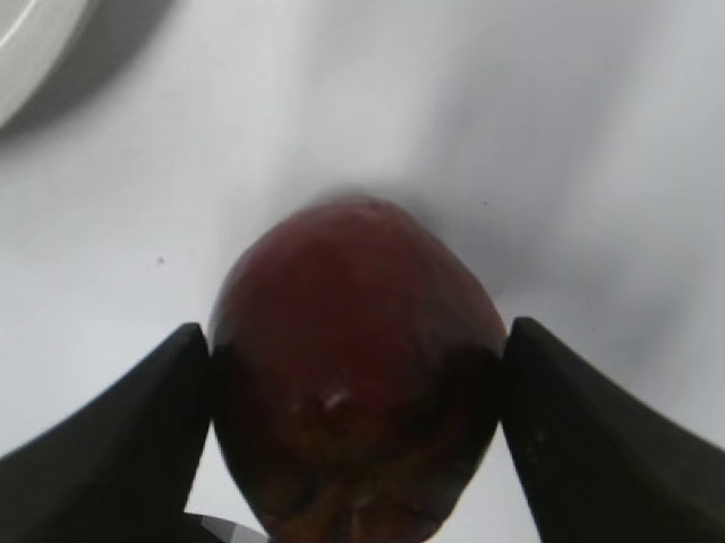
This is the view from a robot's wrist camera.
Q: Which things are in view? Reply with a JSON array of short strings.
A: ["dark red rounded object", "two black gripper fingers", "white surface", "pale curved-edged object", "dark curved shape at the bottom edge"]
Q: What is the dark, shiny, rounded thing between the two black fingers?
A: It looks like a dark red fruit, possibly an apple.
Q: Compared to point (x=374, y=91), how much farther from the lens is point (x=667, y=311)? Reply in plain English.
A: The additional distance from the camera to point (x=667, y=311), beyond point (x=374, y=91), is 3.4 cm.
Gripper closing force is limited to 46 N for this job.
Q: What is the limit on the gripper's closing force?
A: The gripper's closing force is limited to 46 N.
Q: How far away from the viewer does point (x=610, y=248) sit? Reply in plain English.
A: The camera sees point (x=610, y=248) at a depth of 16.9 cm.
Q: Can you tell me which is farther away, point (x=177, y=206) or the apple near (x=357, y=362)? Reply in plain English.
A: Of the pair point (x=177, y=206) and the apple near (x=357, y=362), the one farther out is point (x=177, y=206).
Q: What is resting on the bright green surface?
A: The surface is white or pale grey, not green.
